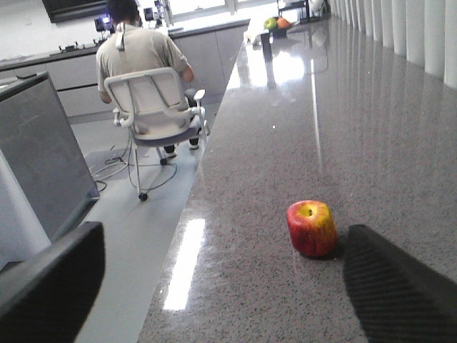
[request] Give me the depth of the apple @ (310, 221). Report lengths in cm.
[reply] 46.9 centimetres
[request] How wide is the apple @ (310, 221) from the gripper's point of view? Report lengths in cm.
[reply] 5.8 centimetres
